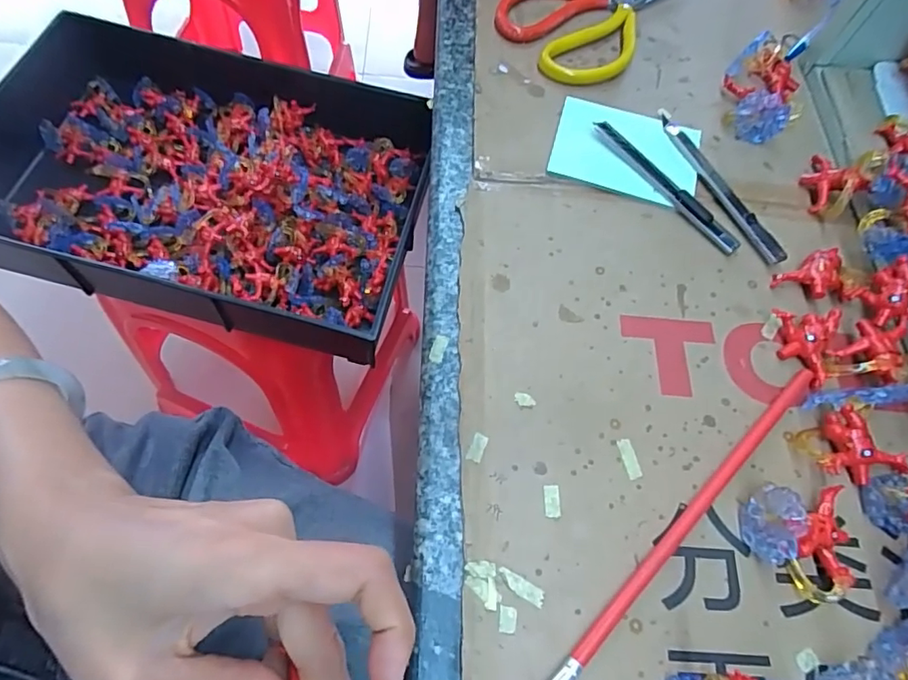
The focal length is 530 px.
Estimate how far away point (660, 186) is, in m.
0.349
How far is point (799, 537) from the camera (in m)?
0.246
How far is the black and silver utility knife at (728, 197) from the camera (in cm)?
36.0
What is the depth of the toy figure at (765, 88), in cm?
38.8
